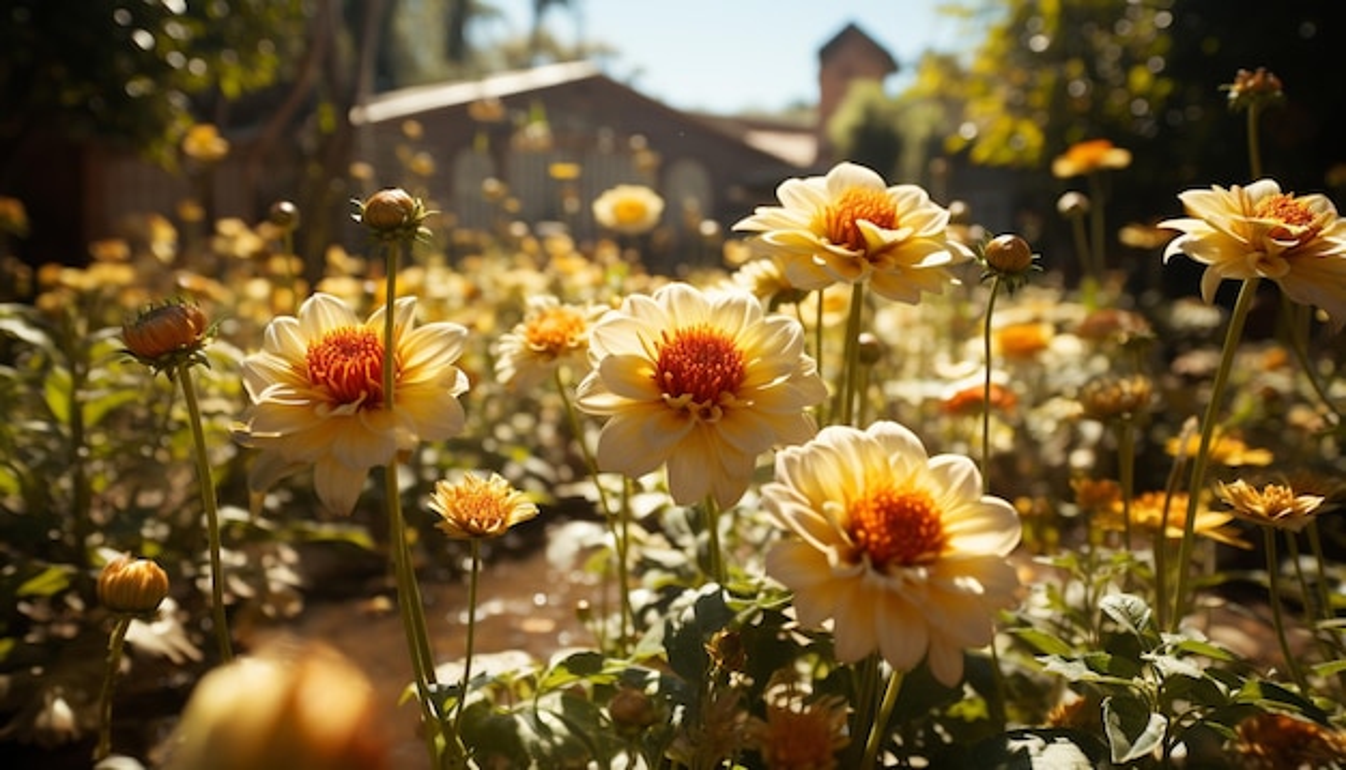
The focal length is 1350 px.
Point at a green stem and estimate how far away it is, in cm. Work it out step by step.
Pixel: (1207, 441)
Endpoints: (1172, 622), (1250, 278)
Span in pixels = sqrt((1250 - 1172)^2 + (622 - 278)^2) = 353 px
Actual span: about 15.6 cm
Depth = focal length * actual span / span in pixels = 1350 * 15.6 / 353 = 59.7 cm
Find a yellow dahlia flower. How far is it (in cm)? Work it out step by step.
Pixel: (891, 547)
Endpoints: (783, 450), (992, 637)
Span in pixels = sqrt((992 - 783)^2 + (637 - 450)^2) = 280 px
Actual span: about 10.0 cm
Depth = focal length * actual span / span in pixels = 1350 * 10.0 / 280 = 48.2 cm
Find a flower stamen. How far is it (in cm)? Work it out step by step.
Pixel: (699, 371)
Endpoints: (667, 334), (723, 411)
Span in pixels = sqrt((723 - 667)^2 + (411 - 334)^2) = 95 px
Actual span: about 3.9 cm
Depth = focal length * actual span / span in pixels = 1350 * 3.9 / 95 = 55.4 cm
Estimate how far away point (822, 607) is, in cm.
47.9
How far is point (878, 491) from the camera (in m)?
0.499
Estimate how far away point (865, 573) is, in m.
0.470
